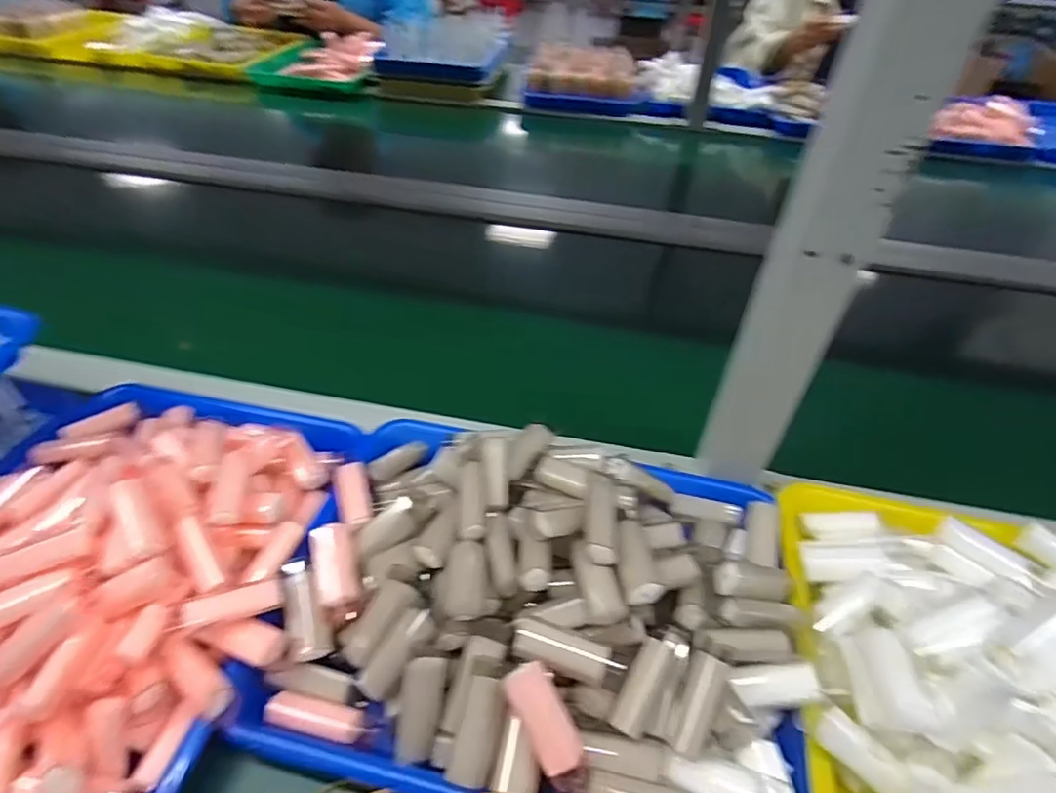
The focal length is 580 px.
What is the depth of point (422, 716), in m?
0.310
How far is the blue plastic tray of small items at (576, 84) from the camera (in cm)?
123.0
